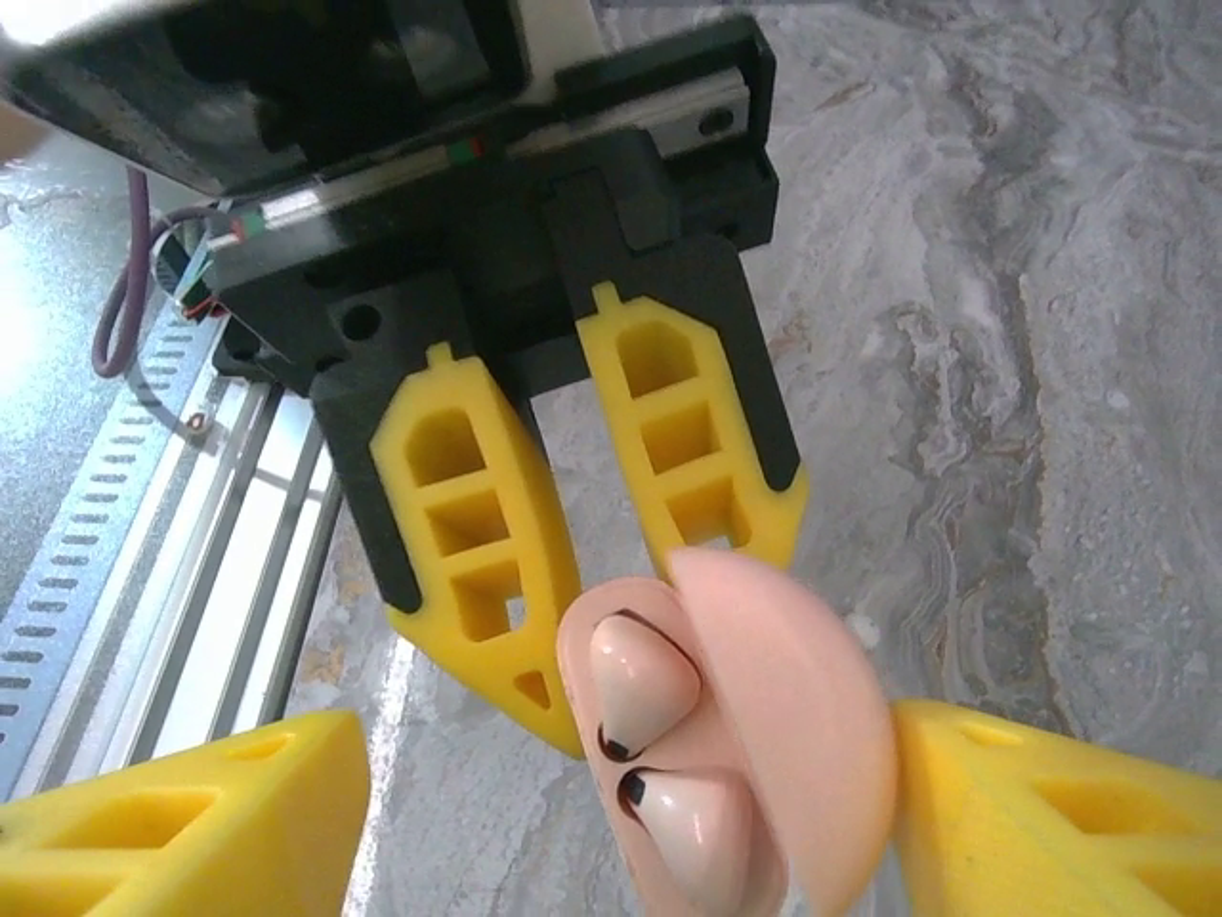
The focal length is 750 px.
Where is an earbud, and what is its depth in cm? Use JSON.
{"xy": [646, 682], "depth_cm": 9.3}
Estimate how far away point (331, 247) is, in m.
0.111
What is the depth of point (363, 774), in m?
0.095
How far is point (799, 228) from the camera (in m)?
0.423
